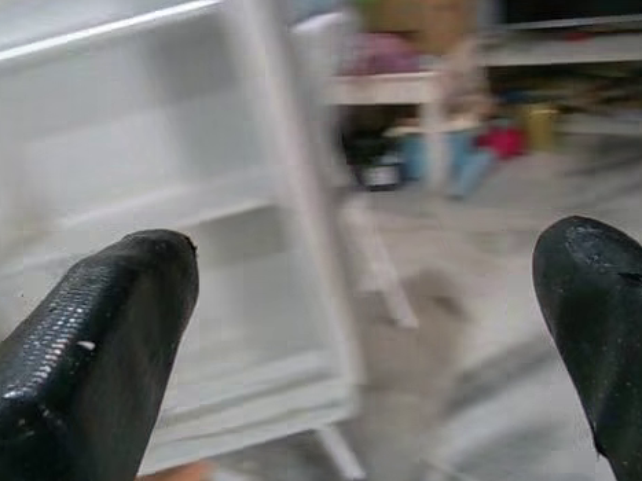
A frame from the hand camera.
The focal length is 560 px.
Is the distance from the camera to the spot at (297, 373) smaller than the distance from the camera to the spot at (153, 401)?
no

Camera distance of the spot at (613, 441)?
7.8 centimetres

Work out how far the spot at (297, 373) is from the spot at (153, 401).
67.9 centimetres

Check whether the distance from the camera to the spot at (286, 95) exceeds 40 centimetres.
yes

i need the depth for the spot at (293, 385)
75.4 centimetres

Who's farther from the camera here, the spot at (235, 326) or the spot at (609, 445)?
the spot at (235, 326)

